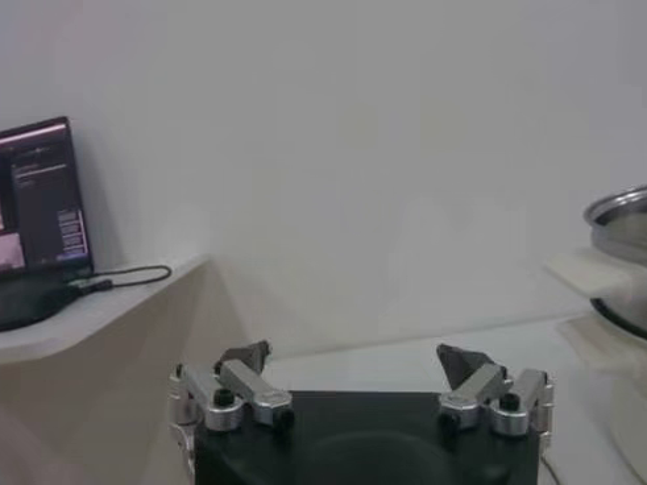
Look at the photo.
- How far from the camera would you say the point at 29,54 is? (in mm)
- Roughly 721 millimeters from the viewpoint.
- How far away does the point at 480,291 sit from the point where this was shot? (in mm)
- Depth: 664 millimeters.
- quick q: the point at 490,107 under 2000 millimeters from the cam? Write 1 for yes and 0 for no.
- 1
